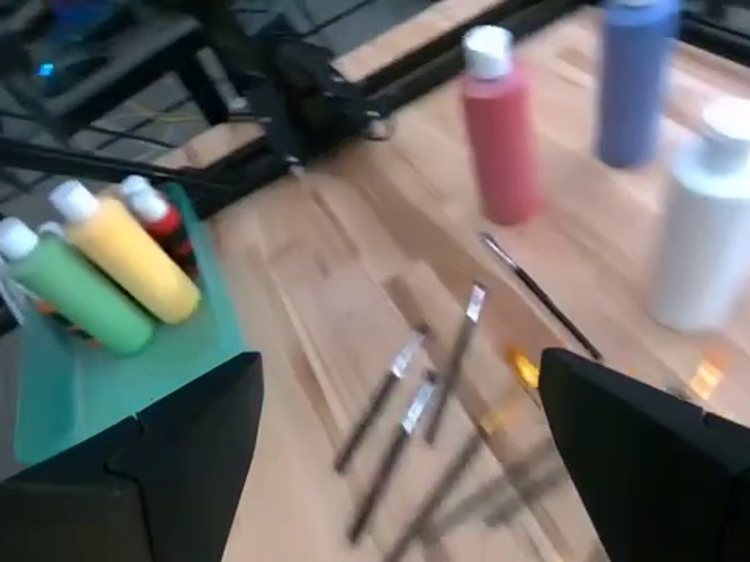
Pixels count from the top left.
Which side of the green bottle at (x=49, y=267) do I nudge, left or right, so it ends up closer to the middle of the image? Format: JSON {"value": "left"}
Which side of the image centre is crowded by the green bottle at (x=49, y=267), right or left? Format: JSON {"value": "left"}
